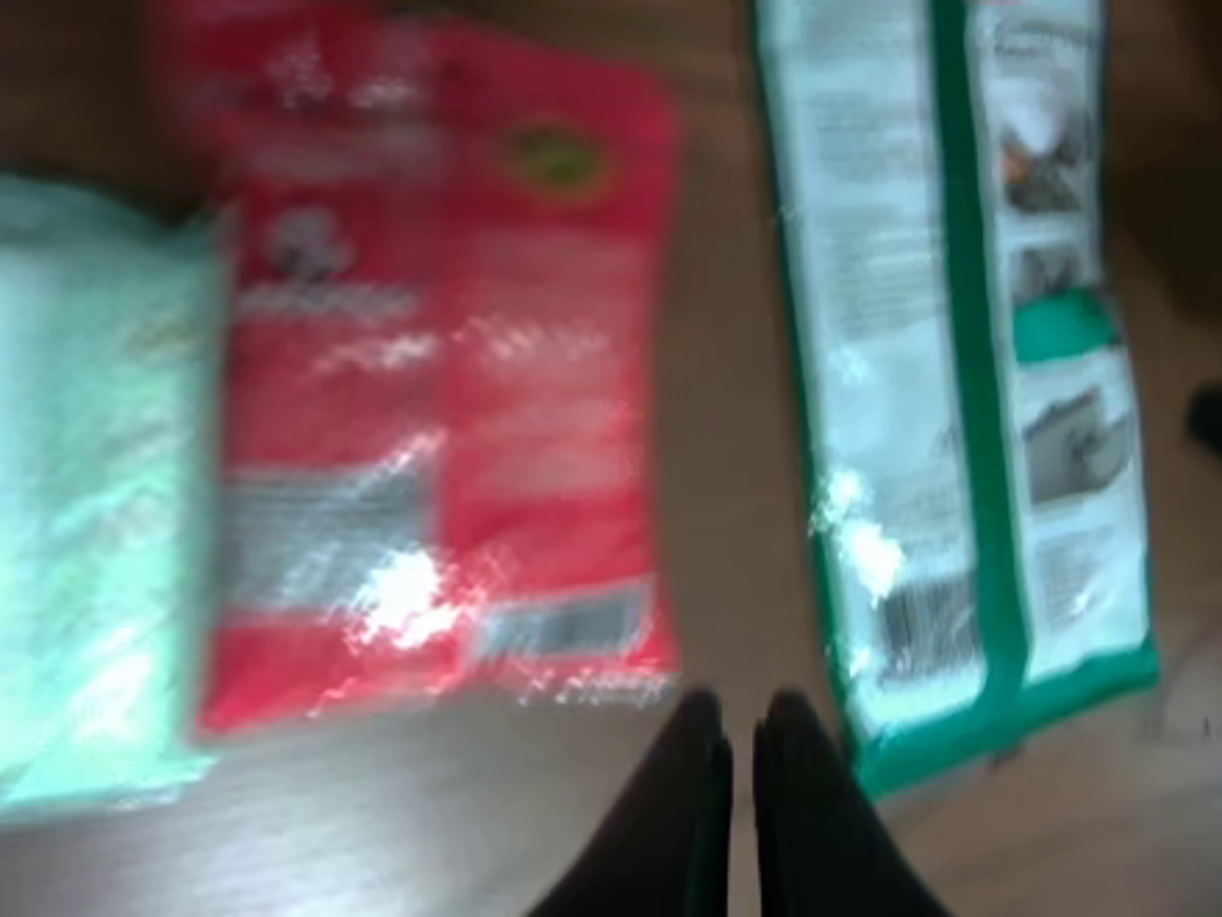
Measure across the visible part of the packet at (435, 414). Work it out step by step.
Physical size ≈ 15.8 cm
Endpoints: (409, 14), (454, 687)
Apparent size = √((454 − 409)² + (687 − 14)²) = 675 px
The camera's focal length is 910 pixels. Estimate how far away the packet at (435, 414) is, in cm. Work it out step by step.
Distance = focal length × physical size / apparent size = 910 × 15.8 / 675 = 21.3 cm
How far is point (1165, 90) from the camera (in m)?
0.34
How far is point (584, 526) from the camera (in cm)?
21.5
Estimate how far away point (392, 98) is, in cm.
20.0
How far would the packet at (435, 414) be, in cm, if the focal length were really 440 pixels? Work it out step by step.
Distance = focal length × physical size / apparent size = 440 × 15.8 / 675 = 10.3 cm
